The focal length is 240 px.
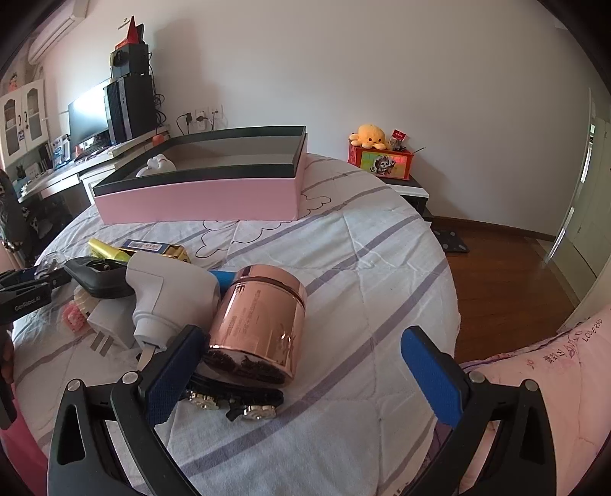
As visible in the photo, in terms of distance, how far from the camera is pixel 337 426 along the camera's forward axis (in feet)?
0.303

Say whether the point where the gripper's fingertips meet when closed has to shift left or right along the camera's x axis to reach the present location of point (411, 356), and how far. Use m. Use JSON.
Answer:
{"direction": "right", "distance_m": 0.050}

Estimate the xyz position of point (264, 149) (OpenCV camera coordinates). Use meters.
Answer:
(-0.068, -0.209, 0.400)

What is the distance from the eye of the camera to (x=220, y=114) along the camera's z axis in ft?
3.638

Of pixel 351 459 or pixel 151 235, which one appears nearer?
pixel 351 459

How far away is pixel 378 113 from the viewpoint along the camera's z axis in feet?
3.594

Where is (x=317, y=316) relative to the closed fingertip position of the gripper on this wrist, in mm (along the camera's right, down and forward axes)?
(9, -2, 16)

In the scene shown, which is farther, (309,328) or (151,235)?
(151,235)

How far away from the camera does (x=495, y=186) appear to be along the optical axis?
4.251 feet

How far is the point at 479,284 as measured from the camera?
1111 millimetres

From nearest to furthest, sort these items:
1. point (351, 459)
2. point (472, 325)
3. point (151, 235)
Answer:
point (351, 459), point (151, 235), point (472, 325)

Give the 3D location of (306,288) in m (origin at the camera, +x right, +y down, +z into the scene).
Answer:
(0.004, 0.019, 0.163)

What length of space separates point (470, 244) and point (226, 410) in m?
1.829

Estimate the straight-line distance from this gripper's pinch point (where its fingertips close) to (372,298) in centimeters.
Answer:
5.5

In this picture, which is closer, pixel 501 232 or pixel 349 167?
pixel 349 167

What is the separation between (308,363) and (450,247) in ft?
5.164

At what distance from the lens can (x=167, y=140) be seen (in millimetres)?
371

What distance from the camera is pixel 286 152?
403 millimetres

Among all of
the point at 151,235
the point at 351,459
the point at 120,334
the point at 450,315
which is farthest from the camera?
the point at 151,235

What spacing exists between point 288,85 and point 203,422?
138.6 cm

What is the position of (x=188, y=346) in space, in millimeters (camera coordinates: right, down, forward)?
(-47, 36, 87)

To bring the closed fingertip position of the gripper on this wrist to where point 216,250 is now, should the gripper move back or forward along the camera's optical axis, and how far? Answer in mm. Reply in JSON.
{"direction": "forward", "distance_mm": 69}

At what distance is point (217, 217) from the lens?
0.774 feet

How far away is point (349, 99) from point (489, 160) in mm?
1110

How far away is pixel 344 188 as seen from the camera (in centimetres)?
28.8

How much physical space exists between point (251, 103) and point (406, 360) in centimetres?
139.2

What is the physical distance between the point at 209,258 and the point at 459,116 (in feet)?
5.391
